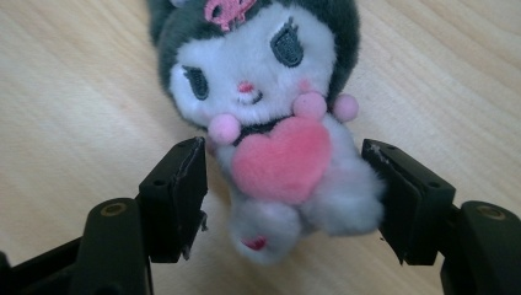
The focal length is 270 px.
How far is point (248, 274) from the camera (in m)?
0.131
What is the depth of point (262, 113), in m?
0.096
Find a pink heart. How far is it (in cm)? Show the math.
Pixel: (280, 159)
Endpoints: (275, 200), (287, 118)
Apparent size = √((287 − 275)² + (200 − 118)²) = 83 px
Real size ≈ 2.8 cm
Depth = focal length × real size ÷ apparent size = 270 × 2.8 ÷ 83 = 9.1 cm
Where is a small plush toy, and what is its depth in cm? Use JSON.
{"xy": [259, 55], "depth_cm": 9.1}
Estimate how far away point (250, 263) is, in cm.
13.1
